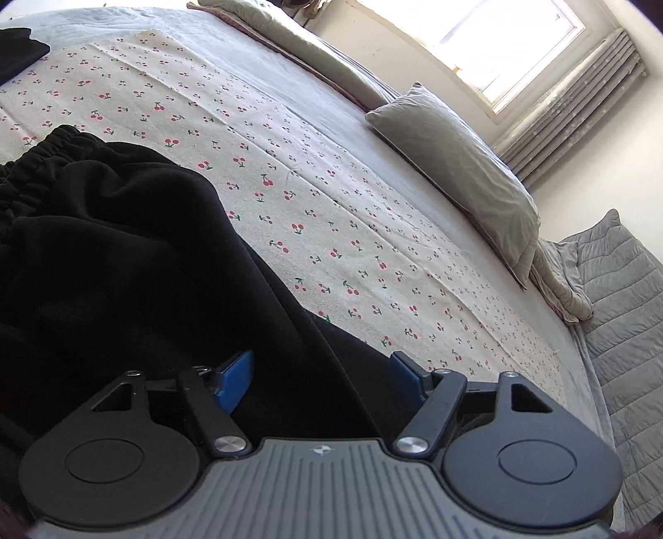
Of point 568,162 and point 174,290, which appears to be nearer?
point 174,290

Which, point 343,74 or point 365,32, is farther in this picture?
point 365,32

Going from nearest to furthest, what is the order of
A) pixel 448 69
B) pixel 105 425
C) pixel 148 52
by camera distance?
1. pixel 105 425
2. pixel 148 52
3. pixel 448 69

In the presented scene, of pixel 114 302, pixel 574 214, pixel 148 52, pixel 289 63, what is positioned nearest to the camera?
pixel 114 302

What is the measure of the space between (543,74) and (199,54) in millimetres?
2533

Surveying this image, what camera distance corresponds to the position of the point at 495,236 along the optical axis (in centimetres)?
75.4

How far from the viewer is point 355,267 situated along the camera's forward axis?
31.4cm

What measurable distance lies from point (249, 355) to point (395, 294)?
0.741 feet

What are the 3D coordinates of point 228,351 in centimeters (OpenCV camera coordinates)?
(-4.9, 3.5, 15.4)

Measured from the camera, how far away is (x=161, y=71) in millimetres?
308

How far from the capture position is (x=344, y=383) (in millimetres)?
155

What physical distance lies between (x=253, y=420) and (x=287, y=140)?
36.4 centimetres

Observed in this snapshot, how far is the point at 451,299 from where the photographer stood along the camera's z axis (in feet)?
1.337

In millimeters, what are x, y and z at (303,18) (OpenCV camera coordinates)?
(-132, -1888, 1586)

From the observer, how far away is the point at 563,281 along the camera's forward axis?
1.085 meters

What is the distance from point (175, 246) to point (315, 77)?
0.869 meters

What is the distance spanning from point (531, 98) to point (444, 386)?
8.843 ft

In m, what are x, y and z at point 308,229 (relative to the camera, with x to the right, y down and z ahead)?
(-0.014, -0.054, 0.304)

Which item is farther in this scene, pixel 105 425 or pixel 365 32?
pixel 365 32

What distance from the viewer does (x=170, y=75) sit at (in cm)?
31.7

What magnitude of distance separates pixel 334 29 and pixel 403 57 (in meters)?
0.548

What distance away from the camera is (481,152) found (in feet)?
2.527

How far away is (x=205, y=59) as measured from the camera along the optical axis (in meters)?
0.417
